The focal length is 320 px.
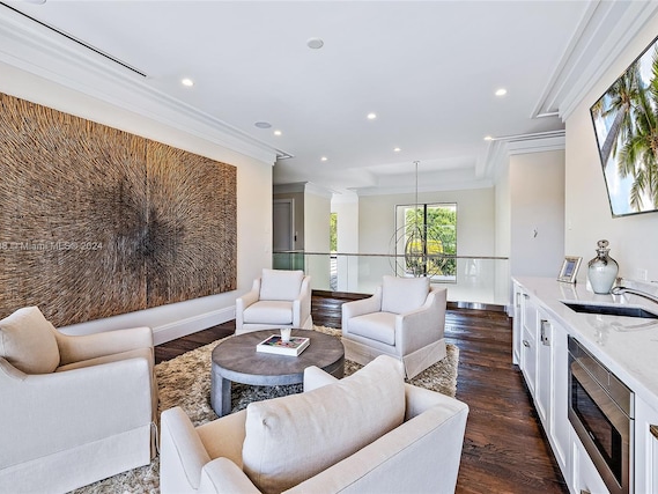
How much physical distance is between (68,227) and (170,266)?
113 centimetres

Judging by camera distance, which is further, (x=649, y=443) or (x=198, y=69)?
(x=198, y=69)

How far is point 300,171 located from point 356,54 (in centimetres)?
443

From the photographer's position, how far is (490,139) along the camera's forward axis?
4.79 m

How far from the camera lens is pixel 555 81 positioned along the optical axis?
301cm

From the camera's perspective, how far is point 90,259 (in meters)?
2.95

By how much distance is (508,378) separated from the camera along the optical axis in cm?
285

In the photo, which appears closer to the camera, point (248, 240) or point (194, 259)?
point (194, 259)

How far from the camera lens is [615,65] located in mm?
2390

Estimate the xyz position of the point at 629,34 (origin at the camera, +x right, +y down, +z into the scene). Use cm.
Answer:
(198, -140, 214)

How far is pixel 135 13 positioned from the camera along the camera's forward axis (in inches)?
84.6

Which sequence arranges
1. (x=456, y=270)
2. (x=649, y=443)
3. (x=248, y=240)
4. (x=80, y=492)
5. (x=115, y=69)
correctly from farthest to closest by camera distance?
(x=456, y=270), (x=248, y=240), (x=115, y=69), (x=80, y=492), (x=649, y=443)

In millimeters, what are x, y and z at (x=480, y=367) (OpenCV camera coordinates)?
(1458, 1158, 3117)

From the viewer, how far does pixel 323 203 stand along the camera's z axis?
908 centimetres

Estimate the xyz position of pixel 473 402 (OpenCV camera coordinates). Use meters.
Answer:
(1.11, 1.19, 2.48)

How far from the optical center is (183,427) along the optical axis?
105 cm

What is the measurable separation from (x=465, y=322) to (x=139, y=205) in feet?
14.9

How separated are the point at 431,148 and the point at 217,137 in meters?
3.35

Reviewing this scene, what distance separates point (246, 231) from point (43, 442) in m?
3.74

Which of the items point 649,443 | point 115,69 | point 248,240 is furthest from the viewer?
point 248,240

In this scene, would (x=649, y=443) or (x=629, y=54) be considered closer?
(x=649, y=443)

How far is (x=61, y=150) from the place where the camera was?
2.72m

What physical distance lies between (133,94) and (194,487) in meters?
3.67
